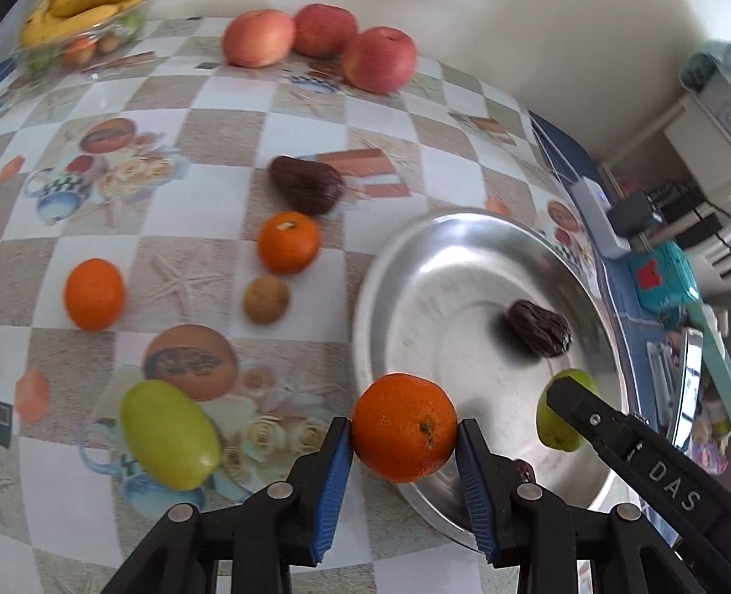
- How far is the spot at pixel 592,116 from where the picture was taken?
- 458 millimeters.
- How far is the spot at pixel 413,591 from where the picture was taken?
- 131 millimeters.
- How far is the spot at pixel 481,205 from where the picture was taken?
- 279 millimeters.
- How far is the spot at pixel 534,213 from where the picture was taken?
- 304 millimeters.
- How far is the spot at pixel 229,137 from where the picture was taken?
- 219 millimeters.
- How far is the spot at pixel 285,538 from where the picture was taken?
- 60 millimeters.
